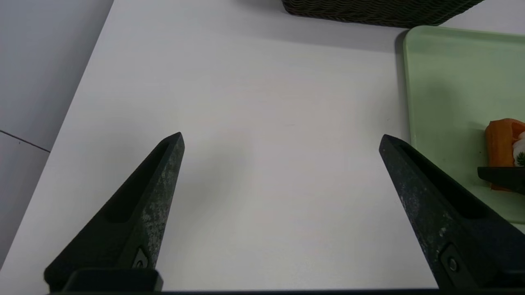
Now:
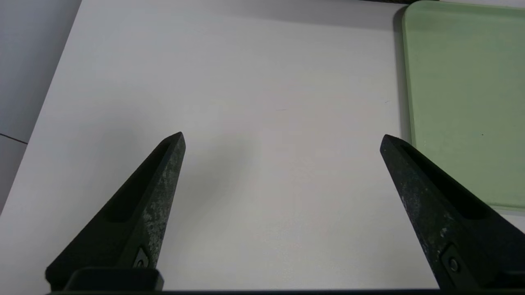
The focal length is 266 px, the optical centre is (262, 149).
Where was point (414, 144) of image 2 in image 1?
hidden
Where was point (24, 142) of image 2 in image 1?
[48, 151]
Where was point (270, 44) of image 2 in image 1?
[278, 63]
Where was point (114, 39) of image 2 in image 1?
[133, 57]
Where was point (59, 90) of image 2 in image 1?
[81, 102]
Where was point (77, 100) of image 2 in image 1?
[98, 112]
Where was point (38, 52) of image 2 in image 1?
[65, 67]
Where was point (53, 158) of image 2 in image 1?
[73, 165]
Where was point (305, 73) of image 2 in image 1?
[311, 91]
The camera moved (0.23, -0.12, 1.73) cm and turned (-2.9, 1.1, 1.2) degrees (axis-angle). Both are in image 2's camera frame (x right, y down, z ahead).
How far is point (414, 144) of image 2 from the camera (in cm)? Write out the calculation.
Same point in image 1: hidden, so can't triangulate
Estimated depth ~ 29.4 cm
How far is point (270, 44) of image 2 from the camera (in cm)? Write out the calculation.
Same point in image 1: (278, 63)
Lens distortion: small
With the camera's turn undone = (278, 63) rotated by (2.9, -1.1, -1.2) degrees = (271, 48)
Shift in y = 48 - 44 = 4 px, too small to triangulate
Estimated depth ~ 33.5 cm
